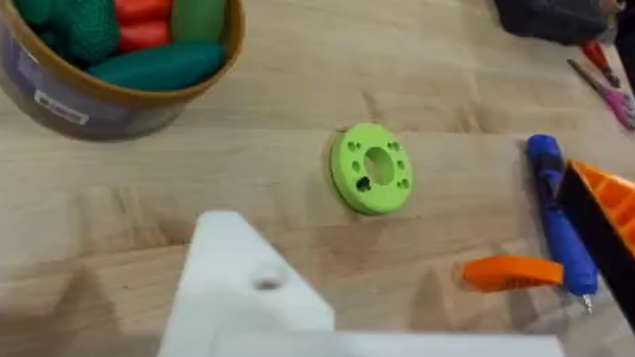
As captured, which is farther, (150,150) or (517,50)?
(517,50)

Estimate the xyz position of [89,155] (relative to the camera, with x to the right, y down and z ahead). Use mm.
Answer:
(-156, -16, 348)

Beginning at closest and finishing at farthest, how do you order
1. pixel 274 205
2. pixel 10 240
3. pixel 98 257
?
pixel 10 240, pixel 98 257, pixel 274 205

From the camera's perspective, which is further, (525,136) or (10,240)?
(525,136)

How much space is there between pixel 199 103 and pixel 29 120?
0.400 ft

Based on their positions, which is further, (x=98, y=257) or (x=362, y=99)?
(x=362, y=99)

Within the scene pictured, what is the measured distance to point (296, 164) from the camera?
444 mm

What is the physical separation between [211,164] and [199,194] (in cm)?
2.7

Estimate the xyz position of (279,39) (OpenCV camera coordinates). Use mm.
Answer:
(-37, -134, 475)

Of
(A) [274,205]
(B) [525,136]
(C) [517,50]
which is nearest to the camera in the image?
(A) [274,205]

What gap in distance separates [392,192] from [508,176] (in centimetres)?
22.7

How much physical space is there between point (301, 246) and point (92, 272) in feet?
0.527

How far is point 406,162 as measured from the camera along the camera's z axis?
1.623 feet

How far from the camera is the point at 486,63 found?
671mm

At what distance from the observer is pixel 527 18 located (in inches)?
27.59

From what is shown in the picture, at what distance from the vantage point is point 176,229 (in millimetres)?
367

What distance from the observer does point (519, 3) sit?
2.289 ft

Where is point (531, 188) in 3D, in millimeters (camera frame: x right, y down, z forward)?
(279, 13, 643)

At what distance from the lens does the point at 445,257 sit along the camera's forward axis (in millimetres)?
515

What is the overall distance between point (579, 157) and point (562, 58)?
18.2 cm

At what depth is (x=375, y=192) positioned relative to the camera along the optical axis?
45.8cm

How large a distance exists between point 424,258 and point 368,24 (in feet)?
0.869

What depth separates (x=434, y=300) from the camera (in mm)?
488
